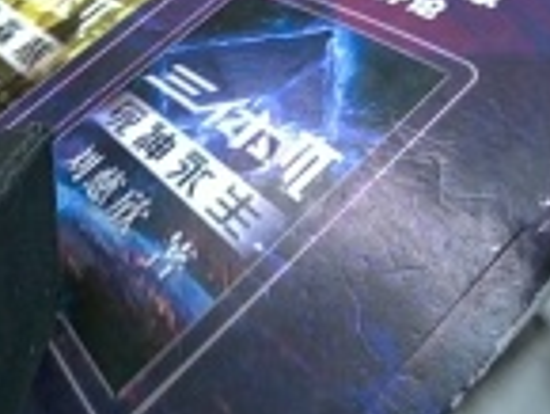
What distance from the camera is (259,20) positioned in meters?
0.120

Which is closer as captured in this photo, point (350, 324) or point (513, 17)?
point (350, 324)

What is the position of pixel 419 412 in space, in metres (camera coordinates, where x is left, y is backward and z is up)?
(-0.015, -0.091, -0.022)

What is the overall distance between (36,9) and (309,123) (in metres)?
0.066

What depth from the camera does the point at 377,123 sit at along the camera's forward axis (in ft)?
0.333

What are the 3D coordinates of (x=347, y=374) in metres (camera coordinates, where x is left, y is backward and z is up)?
(-0.008, -0.092, -0.018)

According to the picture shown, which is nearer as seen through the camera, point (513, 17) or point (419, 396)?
point (419, 396)

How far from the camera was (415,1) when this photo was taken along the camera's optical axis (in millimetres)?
117

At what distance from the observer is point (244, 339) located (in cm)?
9.0

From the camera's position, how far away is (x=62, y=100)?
0.126 meters

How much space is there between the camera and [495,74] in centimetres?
10.5

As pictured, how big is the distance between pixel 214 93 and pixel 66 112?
2.7 cm

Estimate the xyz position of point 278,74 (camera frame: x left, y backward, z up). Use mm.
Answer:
(0, -111, 18)

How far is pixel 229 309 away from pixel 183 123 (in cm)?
3.4

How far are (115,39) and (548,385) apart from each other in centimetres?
8.7

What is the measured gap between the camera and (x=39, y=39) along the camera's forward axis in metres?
0.139

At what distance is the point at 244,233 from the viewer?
9.6cm

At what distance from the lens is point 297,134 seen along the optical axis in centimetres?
10.2

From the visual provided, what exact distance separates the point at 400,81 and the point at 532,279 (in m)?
0.030
